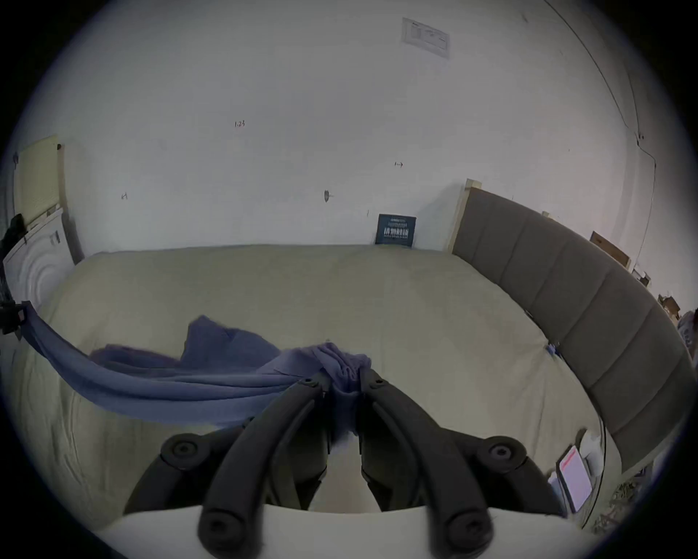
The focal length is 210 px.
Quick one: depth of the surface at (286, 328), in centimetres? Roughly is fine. 40 cm
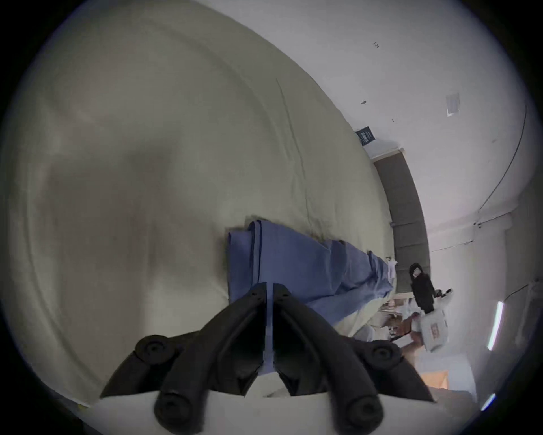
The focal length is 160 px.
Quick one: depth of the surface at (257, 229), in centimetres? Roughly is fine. 16 cm
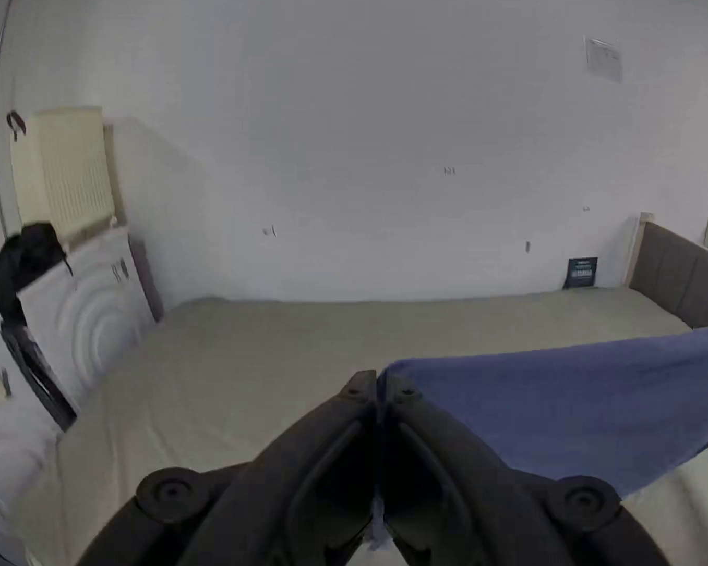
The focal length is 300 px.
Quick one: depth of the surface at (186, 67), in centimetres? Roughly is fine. 76 cm
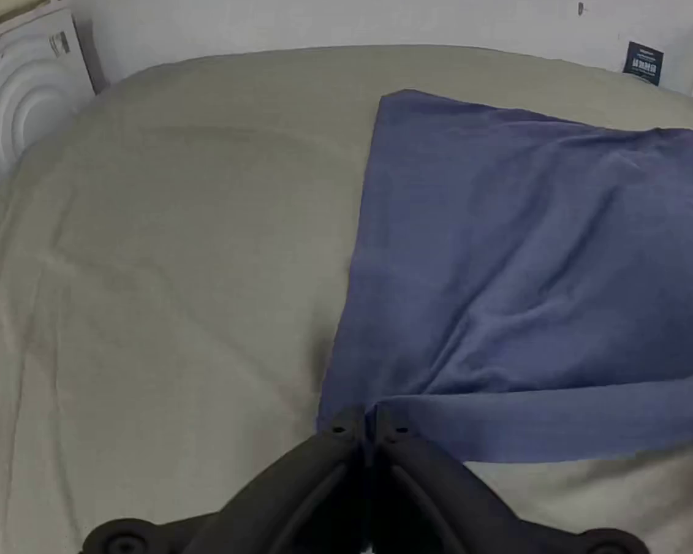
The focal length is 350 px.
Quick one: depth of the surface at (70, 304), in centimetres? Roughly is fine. 24 cm
